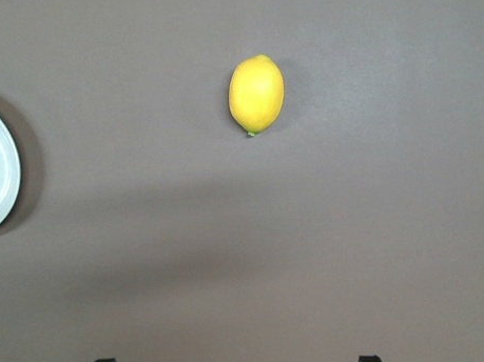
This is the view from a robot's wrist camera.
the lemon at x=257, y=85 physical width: 6.2 cm.
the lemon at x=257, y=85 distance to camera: 45.3 cm.
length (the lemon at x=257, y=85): 8.8 cm.
